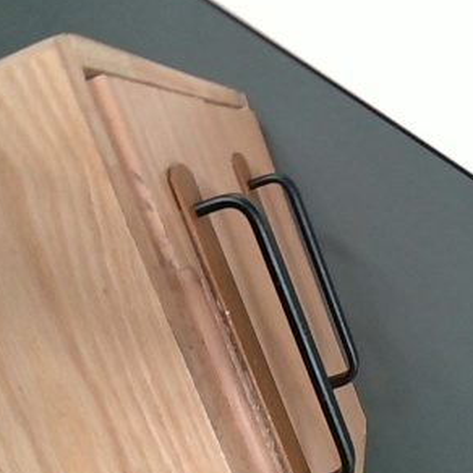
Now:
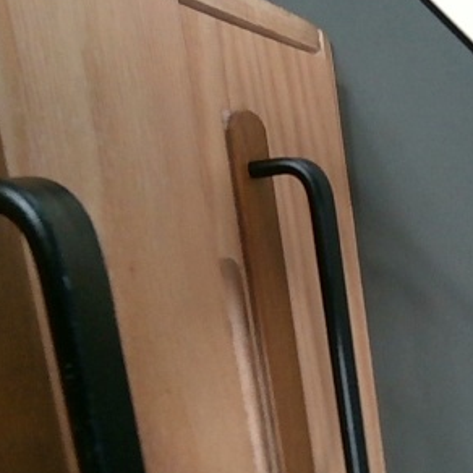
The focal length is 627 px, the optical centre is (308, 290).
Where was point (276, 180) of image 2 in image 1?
[263, 189]
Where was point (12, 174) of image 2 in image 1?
[196, 201]
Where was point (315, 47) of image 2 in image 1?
[241, 104]
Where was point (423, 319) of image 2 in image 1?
[350, 262]
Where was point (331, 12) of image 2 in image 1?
[244, 78]
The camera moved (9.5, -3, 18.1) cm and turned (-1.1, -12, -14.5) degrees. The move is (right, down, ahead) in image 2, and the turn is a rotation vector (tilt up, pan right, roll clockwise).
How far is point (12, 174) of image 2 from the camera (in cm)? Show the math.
Same point in image 1: (196, 201)
Lens distortion: small
Corrected for the turn = (196, 201) rotated by (1.1, 12, 14.5) degrees = (354, 181)
Parallax in x = 354 - 12 = 342 px
Pixels from centre = 354 - 308 = 46 px
Depth = (focal length × move right - pixels from centre × move ahead) / parallax = (627 × 9.5 - 46 × 18.1) / 342 = (5956.5 - 832.6) / 342 = 5123.9 / 342 = 15.0 cm
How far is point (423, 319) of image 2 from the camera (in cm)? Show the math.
Same point in image 1: (350, 262)
Lens distortion: small
Corrected for the turn = (350, 262) rotated by (1.1, 12, 14.5) degrees = (492, 278)
Parallax in x = 492 - 423 = 69 px
Pixels from centre = 492 - 308 = 184 px
Depth = (focal length × move right - pixels from centre × move ahead) / parallax = (627 × 9.5 - 184 × 18.1) / 69 = (5956.5 - 3330.4) / 69 = 2626.1 / 69 = 38.1 cm
